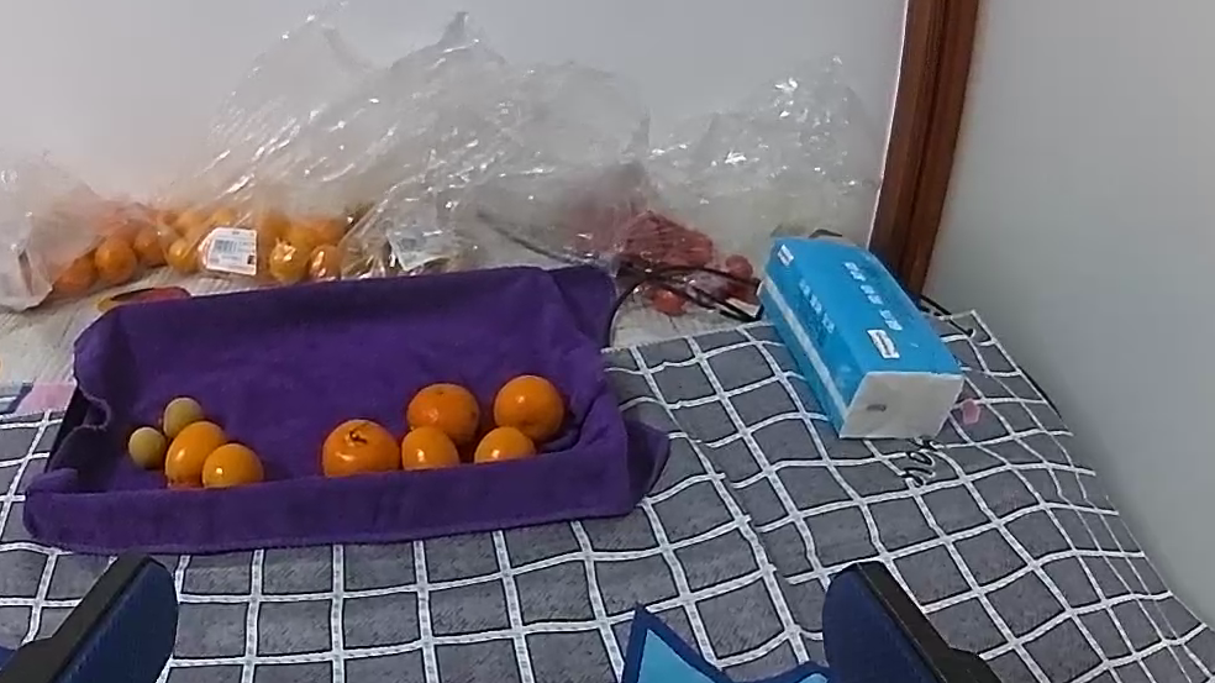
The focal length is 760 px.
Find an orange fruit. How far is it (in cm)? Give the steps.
Pixel: (359, 448)
Edge pixels: (322, 451), (398, 442)
Span in the image = sqrt((398 - 322)**2 + (451 - 442)**2) = 77 px
Physical span ~ 4.1 cm
Depth = focal length * physical span / span in the image = 760 * 4.1 / 77 = 40.5 cm
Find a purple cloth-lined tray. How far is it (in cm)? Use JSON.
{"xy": [304, 358], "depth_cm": 51.9}
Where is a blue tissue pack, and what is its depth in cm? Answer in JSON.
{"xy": [880, 369], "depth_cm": 41.1}
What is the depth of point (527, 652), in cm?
32.8
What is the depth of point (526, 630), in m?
0.34
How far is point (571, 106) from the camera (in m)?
0.54
